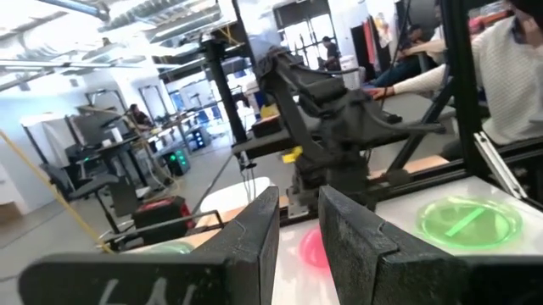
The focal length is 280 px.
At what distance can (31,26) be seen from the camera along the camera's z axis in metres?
4.075

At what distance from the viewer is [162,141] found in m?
4.776

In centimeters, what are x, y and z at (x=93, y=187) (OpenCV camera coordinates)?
(-173.6, 31.5, 262.7)

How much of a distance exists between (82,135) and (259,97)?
11.519ft

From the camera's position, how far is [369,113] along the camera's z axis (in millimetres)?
415

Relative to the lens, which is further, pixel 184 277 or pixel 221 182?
pixel 221 182

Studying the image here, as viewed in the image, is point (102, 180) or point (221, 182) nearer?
point (102, 180)

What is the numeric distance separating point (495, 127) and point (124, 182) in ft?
11.927

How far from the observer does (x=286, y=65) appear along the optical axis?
1.746 feet

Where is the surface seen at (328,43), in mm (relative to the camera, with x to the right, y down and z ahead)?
(940, -1906, 4675)

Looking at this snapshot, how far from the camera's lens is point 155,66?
16.900 ft

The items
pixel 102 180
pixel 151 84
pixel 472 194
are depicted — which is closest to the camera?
pixel 472 194

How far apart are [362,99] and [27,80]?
6.245 metres

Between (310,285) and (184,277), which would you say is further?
(310,285)

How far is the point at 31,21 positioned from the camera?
157.89 inches

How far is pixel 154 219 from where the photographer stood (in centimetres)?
260.5

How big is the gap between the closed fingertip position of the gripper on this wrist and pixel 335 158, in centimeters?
36.9

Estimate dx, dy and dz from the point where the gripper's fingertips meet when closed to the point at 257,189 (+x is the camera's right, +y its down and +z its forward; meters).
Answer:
(-0.095, 0.161, 1.339)

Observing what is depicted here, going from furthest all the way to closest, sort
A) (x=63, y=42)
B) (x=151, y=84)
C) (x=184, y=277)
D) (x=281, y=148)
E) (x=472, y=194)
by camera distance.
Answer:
(x=151, y=84)
(x=63, y=42)
(x=281, y=148)
(x=472, y=194)
(x=184, y=277)

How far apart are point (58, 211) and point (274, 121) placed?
5.343 m

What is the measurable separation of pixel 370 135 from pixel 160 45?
18.616 ft

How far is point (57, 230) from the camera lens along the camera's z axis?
12.562ft

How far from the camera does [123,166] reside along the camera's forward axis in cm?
381.0

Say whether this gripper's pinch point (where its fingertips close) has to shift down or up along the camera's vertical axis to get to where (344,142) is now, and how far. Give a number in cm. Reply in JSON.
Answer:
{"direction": "up", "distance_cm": 3.9}

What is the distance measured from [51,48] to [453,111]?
5.526 m

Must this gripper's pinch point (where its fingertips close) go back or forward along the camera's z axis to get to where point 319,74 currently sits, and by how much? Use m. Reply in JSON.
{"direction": "forward", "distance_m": 0.382}

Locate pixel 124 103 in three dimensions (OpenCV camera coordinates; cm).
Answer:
(-274.5, -94.4, 501.4)
